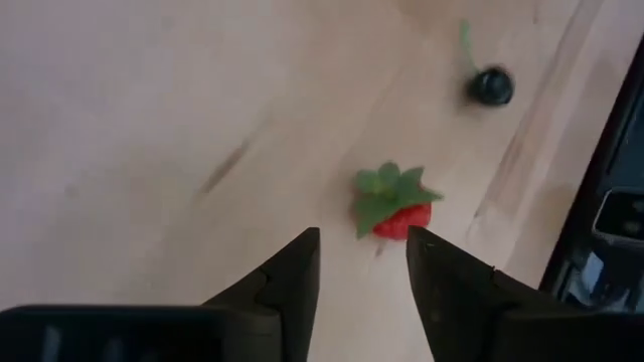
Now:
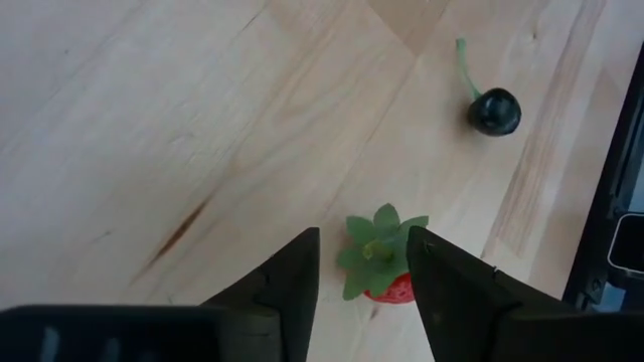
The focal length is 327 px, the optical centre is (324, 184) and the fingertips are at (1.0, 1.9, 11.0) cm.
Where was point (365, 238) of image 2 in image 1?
[371, 188]
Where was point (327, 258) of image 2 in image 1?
[341, 208]
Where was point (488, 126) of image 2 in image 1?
[486, 98]
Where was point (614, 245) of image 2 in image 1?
[600, 215]
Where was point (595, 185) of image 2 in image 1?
[587, 163]
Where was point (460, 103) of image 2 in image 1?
[462, 78]
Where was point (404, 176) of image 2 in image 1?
[408, 137]
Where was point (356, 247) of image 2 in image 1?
[365, 196]
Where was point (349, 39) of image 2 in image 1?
[365, 22]
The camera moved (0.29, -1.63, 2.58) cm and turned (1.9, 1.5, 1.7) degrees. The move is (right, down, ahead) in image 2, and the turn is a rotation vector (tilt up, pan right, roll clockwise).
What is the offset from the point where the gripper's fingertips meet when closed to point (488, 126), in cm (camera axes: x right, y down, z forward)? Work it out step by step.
In image 1: (486, 98)
Lens distortion: small
Corrected for the turn = (486, 98) rotated by (-1.9, -1.5, -1.7) degrees = (472, 106)
Parallax in y = 106 − 126 = -20 px
Pixels from centre = 106 − 184 = -78 px
Depth = (focal length × move down − pixels from centre × move ahead) / parallax = (327 × (-1.63) − (-78) × 2.58) / (-20) = (-533.01 − (-201.24)) / (-20) = -331.77 / (-20) = 16.6 cm
Right of the camera = (x − centre x) × depth / focal length = (488 − 324) × 16.6 / 327 = 8.3 cm
Down from the camera = (y − centre y) × depth / focal length = (126 − 184) × 16.6 / 327 = -2.9 cm
From the fingertips = (right, down, depth) − fingertips = (8.3, -2.9, 16.6) − (1.0, 1.9, 11.0) = (7.3, -4.8, 5.6) cm
Between the fingers? no
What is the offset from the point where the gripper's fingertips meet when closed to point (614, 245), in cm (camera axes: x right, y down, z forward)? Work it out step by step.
In image 1: (600, 215)
Lens distortion: small
Corrected for the turn = (600, 215) rotated by (-1.9, -1.5, -1.7) degrees = (587, 217)
Parallax in y = 217 − 245 = -28 px
Pixels from centre = 217 − 184 = 33 px
Depth = (focal length × move down − pixels from centre × move ahead) / parallax = (327 × (-1.63) − 33 × 2.58) / (-28) = (-533.01 − 85.14) / (-28) = -618.15 / (-28) = 22.1 cm
Right of the camera ≈ 19.8 cm
Down from the camera ≈ 4.2 cm
From the fingertips = (right, down, depth) − fingertips = (19.8, 4.2, 22.1) − (1.0, 1.9, 11.0) = (18.8, 2.3, 11.1) cm
Between the fingers? no
